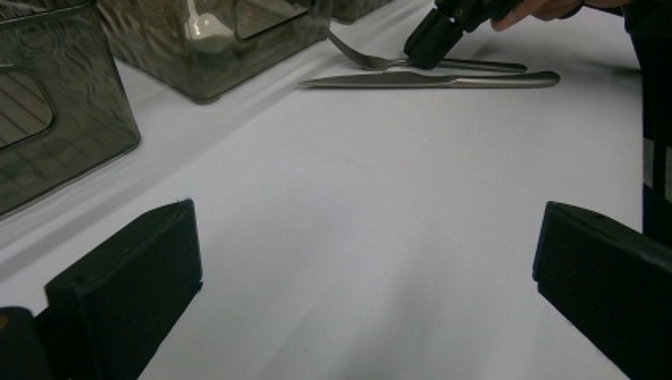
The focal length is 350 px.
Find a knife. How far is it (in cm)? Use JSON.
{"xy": [401, 79], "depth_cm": 27.3}
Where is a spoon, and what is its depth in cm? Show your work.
Location: (208, 34)
Edge pixels: (188, 19), (224, 48)
Size in the image = √((224 - 188)² + (48 - 19)²) = 46 px
Physical size ≈ 2.7 cm
Depth = focal length · physical size / size in the image = 350 · 2.7 / 46 = 20.5 cm
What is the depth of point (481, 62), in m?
0.307
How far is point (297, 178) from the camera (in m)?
0.197
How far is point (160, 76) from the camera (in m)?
0.234
